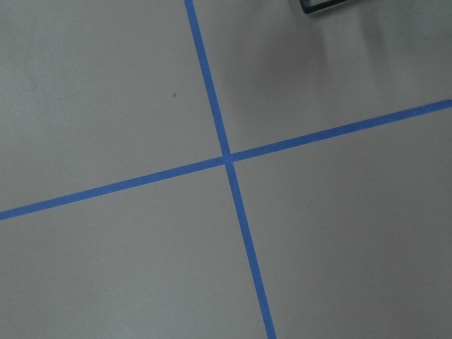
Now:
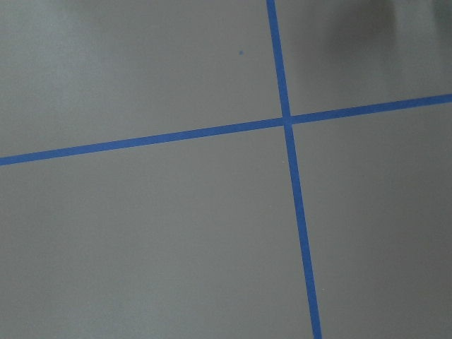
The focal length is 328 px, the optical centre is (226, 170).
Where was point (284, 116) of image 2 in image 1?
[225, 155]
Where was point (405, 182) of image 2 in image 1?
[350, 208]
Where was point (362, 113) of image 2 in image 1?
[301, 144]
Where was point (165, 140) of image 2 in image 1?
[109, 191]
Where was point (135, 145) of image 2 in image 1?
[79, 199]
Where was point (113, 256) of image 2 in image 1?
[72, 311]
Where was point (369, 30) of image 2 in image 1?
[300, 59]
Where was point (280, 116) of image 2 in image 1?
[220, 155]
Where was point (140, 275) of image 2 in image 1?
[101, 326]
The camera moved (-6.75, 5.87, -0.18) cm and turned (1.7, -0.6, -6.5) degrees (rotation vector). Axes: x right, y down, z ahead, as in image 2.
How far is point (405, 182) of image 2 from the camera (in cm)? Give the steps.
Same point in image 1: (350, 208)
Lens distortion: small
Without the rotation = (350, 208) rotated by (-1.7, 0.6, 6.5) degrees = (349, 232)
Shift in x = 349 − 405 = -56 px
Pixels from centre = 349 − 226 = 123 px
Depth = (focal length × move right − pixels from centre × move ahead) ÷ shift = (328 × (-6.75) − 123 × (-0.18)) ÷ (-56) = (-2214 − (-22.14)) ÷ (-56) = -2191.86 ÷ (-56) = 39.1 cm
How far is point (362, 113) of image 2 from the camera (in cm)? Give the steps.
Same point in image 1: (301, 144)
Lens distortion: small
Without the rotation = (301, 144) rotated by (-1.7, 0.6, 6.5) degrees = (306, 163)
Shift in x = 306 − 362 = -56 px
Pixels from centre = 306 − 226 = 80 px
Depth = (focal length × move right − pixels from centre × move ahead) ÷ shift = (328 × (-6.75) − 80 × (-0.18)) ÷ (-56) = (-2214 − (-14.4)) ÷ (-56) = -2199.6 ÷ (-56) = 39.3 cm
